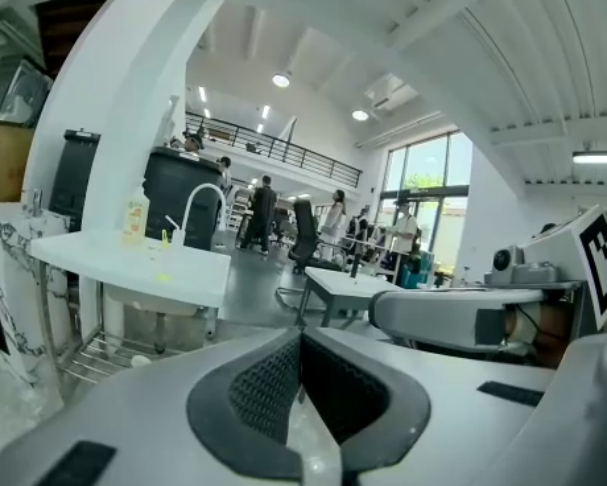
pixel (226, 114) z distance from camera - 18.3 ft
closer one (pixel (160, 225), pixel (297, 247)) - pixel (160, 225)
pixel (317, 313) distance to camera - 6.0 ft
